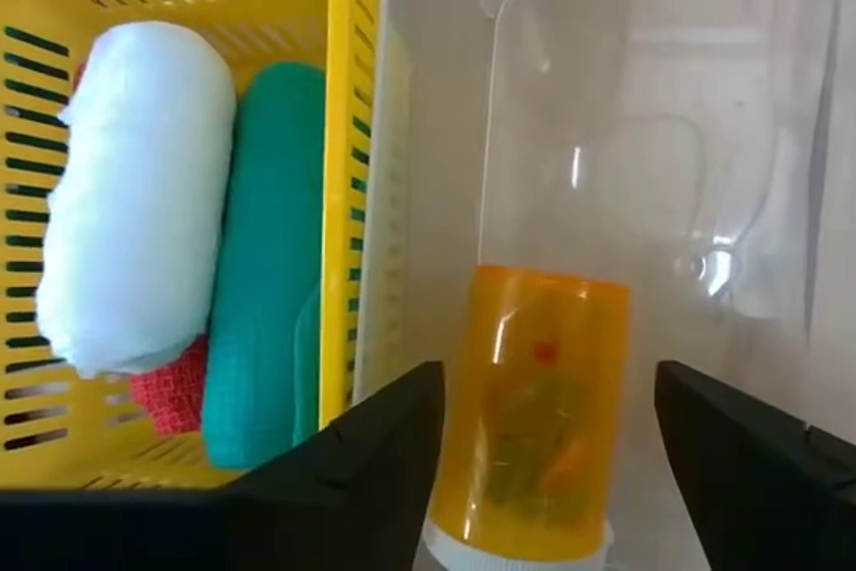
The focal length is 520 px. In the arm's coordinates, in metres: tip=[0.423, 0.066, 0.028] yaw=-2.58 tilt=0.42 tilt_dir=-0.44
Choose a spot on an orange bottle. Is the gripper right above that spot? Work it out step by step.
Orange bottle: pixel (511, 492)
Going straight down, the gripper lands at: (575, 356)
Gap right in the image ≈ -0.005 m
Gap up in the image ≈ -0.017 m
Image right, in the arm's axes = (cos(yaw), sin(yaw)) = (cos(-2.58), sin(-2.58)) = (-0.846, -0.533)
Image up, in the arm's axes = (-sin(yaw), cos(yaw)) = (0.533, -0.846)
Move = gap right × image right + gap up × image up = -0.005 × (-0.846, -0.533) + (-0.017) × (0.533, -0.846) = (-0.005, 0.017) m
Target = tip + move = (0.423, 0.066) + (-0.005, 0.017) = (0.418, 0.083) m
Distance to move = √((-0.005)² + 0.017²) = 0.018 m
Lined up (within 0.02 m)? 0.018 < 0.02, so yes
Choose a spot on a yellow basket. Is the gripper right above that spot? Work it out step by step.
Yellow basket: pixel (75, 433)
Going straight down, the gripper lands at: (575, 356)
Gap right in the image ≈ -0.146 m
Gap up in the image ≈ -0.023 m
Image right, in the arm's axes = (cos(yaw), sin(yaw)) = (cos(-2.58), sin(-2.58)) = (-0.846, -0.533)
Image up, in the arm's axes = (-sin(yaw), cos(yaw)) = (0.533, -0.846)
Move = gap right × image right + gap up × image up = -0.146 × (-0.846, -0.533) + (-0.023) × (0.533, -0.846) = (0.111, 0.097) m
Target = tip + move = (0.423, 0.066) + (0.111, 0.097) = (0.534, 0.163) m
Distance to move = √(0.111² + 0.097²) = 0.147 m
Lined up (within 0.02 m)? 0.147 ≥ 0.02, so no
